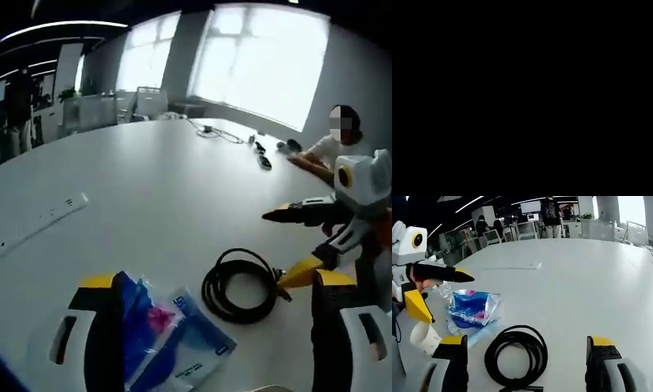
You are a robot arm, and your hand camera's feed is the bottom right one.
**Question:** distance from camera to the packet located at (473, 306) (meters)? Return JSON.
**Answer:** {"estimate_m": 0.258}

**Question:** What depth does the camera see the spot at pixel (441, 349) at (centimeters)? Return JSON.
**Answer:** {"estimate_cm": 6.9}

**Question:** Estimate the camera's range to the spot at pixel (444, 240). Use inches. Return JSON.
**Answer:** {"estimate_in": 151.2}

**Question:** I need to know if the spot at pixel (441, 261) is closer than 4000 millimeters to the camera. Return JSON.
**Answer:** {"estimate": true}

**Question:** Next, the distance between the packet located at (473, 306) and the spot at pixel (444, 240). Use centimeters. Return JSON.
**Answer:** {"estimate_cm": 559.2}

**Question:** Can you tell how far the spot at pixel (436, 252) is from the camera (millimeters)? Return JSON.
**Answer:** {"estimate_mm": 3670}

